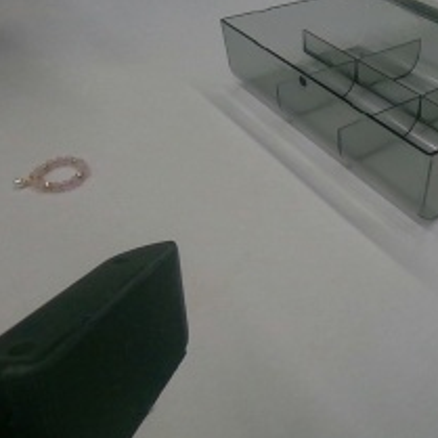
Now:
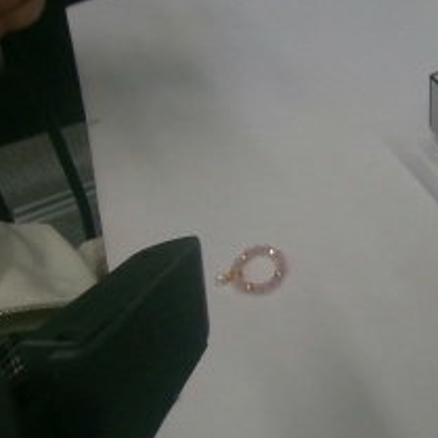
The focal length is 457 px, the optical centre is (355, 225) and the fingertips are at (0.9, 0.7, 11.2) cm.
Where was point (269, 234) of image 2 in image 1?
[73, 150]
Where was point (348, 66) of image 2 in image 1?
[166, 37]
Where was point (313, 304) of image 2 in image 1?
[111, 194]
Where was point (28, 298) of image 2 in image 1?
out of view
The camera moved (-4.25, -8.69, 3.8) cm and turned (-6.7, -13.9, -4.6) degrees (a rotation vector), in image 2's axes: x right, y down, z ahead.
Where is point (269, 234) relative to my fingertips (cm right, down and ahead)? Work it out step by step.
Match in image 1: (73, 150)
Lens distortion: small
With the camera's turn undone = (73, 150) rotated by (6.7, 13.9, 4.6) degrees = (211, 88)
Parallax in y = 88 - 234 = -146 px
Pixels from centre = 88 - 225 = -137 px
Depth = (focal length × move down - pixels from centre × move ahead) / parallax = (457 × (-8.69) - (-137) × 3.8) / (-146) = (-3971.33 - (-520.6)) / (-146) = -3450.73 / (-146) = 23.6 cm
Right of the camera = (x - centre x) × depth / focal length = (269 - 355) × 23.6 / 457 = -4.4 cm
Down from the camera = (y - centre y) × depth / focal length = (234 - 225) × 23.6 / 457 = 0.5 cm
Offset = (right, down, depth) - fingertips = (-4.4, 0.5, 23.6) - (0.9, 0.7, 11.2) = (-5.3, -0.2, 12.4) cm
Would the fingertips close on that exact spot? no
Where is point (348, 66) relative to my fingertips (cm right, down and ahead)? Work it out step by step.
Match in image 1: (166, 37)
Lens distortion: small
With the camera's turn undone = (166, 37) rotated by (6.7, 13.9, 4.6) degrees = (296, -25)
Parallax in y = -25 - 66 = -91 px
Pixels from centre = -25 - 225 = -250 px
Depth = (focal length × move down - pixels from centre × move ahead) / parallax = (457 × (-8.69) - (-250) × 3.8) / (-91) = (-3971.33 - (-950)) / (-91) = -3021.33 / (-91) = 33.2 cm
Right of the camera = (x - centre x) × depth / focal length = (348 - 355) × 33.2 / 457 = -0.5 cm
Down from the camera = (y - centre y) × depth / focal length = (66 - 225) × 33.2 / 457 = -11.6 cm
Offset = (right, down, depth) - fingertips = (-0.5, -11.6, 33.2) - (0.9, 0.7, 11.2) = (-1.4, -12.3, 22.0) cm
Would the fingertips close on that exact spot? no
